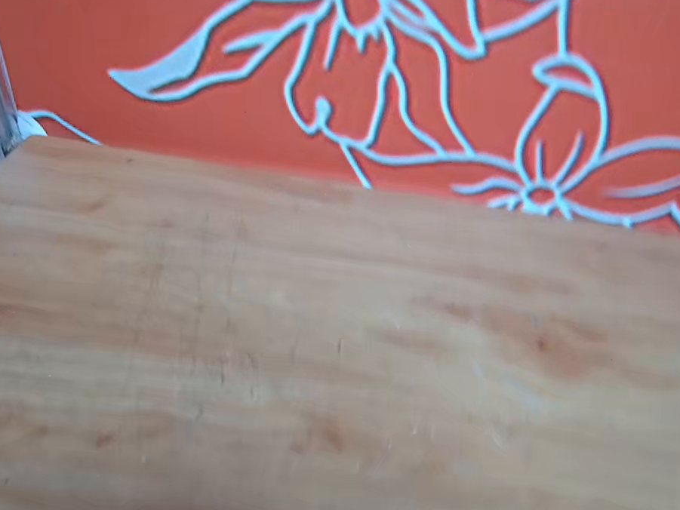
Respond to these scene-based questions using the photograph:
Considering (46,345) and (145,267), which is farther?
(145,267)

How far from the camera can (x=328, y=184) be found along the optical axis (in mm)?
456

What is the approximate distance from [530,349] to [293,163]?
0.843ft

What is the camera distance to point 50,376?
267 mm

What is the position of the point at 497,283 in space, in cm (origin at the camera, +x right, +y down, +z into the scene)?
(11.5, 2.1, 38.7)

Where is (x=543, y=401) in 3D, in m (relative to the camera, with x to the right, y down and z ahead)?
(0.119, 0.083, 0.305)

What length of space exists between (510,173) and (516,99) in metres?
0.06

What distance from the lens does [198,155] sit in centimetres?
47.6

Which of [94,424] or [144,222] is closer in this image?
[94,424]

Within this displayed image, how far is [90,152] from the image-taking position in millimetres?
447

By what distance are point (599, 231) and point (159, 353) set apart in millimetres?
378

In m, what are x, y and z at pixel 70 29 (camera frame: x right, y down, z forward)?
(-0.223, -0.173, 0.420)

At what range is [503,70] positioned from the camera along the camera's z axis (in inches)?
17.10

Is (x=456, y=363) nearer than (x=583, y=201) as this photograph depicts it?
Yes

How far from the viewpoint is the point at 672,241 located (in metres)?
0.47

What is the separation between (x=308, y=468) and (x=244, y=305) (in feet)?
0.39

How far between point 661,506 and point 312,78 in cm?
36.4

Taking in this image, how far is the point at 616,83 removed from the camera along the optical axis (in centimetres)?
43.9

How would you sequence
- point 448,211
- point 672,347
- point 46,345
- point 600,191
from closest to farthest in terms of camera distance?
point 46,345, point 672,347, point 448,211, point 600,191

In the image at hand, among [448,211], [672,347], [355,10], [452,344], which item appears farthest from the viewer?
[448,211]

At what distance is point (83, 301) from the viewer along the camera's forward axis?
0.31 m

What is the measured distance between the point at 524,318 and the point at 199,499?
24.4 centimetres

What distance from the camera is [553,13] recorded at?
413 mm
